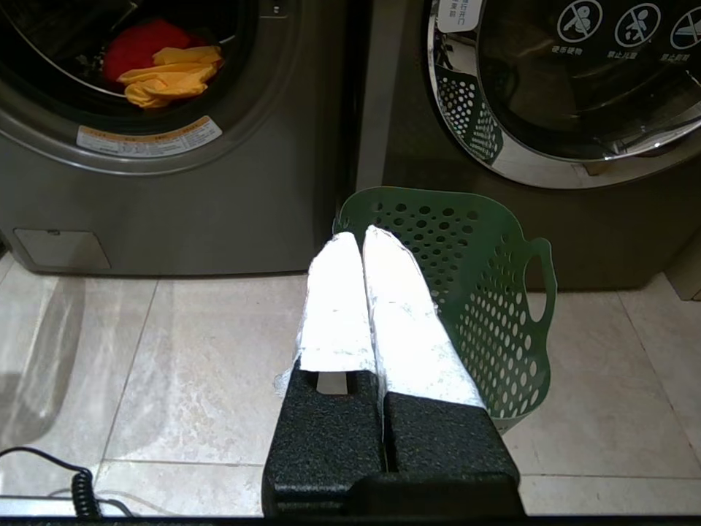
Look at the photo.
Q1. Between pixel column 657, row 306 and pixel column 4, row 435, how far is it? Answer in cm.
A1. My estimate is 133.5 cm.

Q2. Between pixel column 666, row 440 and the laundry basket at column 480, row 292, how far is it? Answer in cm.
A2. My estimate is 43.0 cm.

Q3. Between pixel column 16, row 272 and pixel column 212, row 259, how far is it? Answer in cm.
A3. My estimate is 46.6 cm.

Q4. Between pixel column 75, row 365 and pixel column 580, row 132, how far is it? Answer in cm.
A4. My estimate is 99.0 cm.

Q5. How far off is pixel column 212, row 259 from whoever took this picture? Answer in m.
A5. Depth: 0.993 m.

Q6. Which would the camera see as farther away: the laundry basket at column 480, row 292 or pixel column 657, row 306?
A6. Pixel column 657, row 306 is farther.

